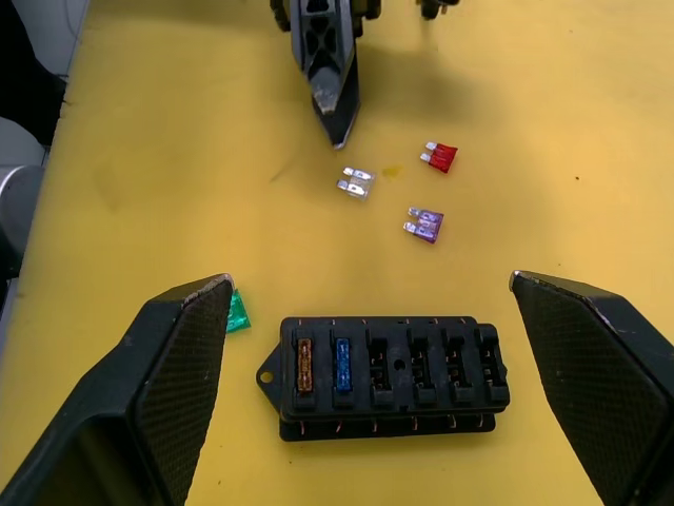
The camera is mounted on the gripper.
3D dist the surface at (181, 166) to the surface at (64, 159): 5.5 centimeters
shallower of the surface at (300, 242) and the surface at (134, 372): the surface at (134, 372)
farther from viewpoint the surface at (177, 150) vs the surface at (431, 444): the surface at (177, 150)
depth to the surface at (64, 159): 20.2 centimeters
